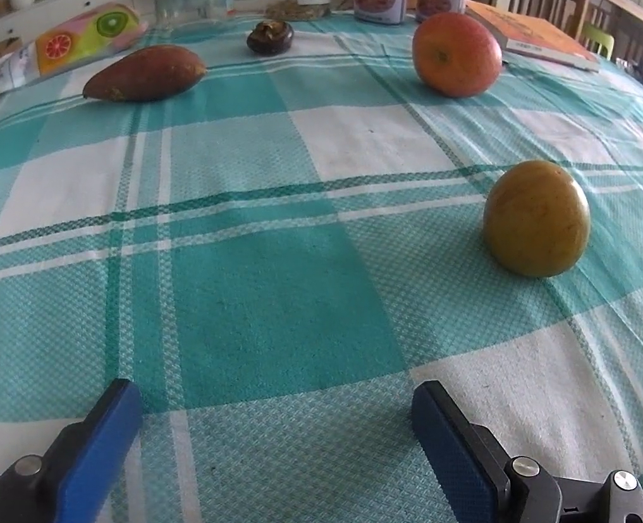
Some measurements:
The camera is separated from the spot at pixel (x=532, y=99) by 298 mm.
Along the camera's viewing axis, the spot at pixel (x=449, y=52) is 236 mm out.
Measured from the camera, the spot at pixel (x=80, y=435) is 73 mm away.
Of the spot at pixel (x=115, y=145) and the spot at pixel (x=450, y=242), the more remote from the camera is the spot at pixel (x=115, y=145).
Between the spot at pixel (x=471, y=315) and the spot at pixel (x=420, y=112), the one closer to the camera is the spot at pixel (x=471, y=315).
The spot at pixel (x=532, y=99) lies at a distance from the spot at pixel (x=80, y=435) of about 388 mm.
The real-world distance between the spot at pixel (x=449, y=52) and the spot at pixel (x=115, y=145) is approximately 229 mm.
